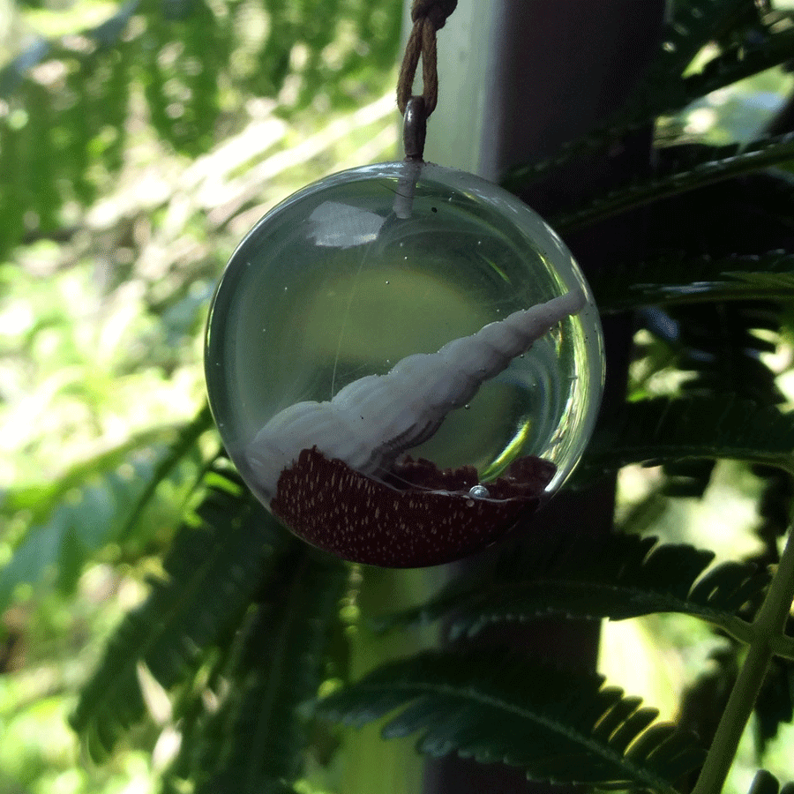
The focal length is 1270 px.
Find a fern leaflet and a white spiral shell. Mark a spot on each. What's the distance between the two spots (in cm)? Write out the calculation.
Fern leaflet: pixel (520, 720), depth ≈ 11.7 cm
White spiral shell: pixel (400, 398), depth ≈ 9.0 cm
Offset in the image plane ≈ 3.2 cm
Depth offset = 11.7 − 9.0 = 2.7 cm
Distance = √(offset in the image plane² + depth offset²) = √(3.2² + 2.7²) = 4.2 cm
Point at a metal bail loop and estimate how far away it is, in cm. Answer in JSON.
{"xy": [415, 129], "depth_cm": 9.9}
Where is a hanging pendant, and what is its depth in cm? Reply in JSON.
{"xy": [403, 361], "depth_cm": 9.0}
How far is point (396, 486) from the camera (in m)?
0.093
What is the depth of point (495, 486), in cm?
9.5
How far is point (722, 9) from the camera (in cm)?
13.6
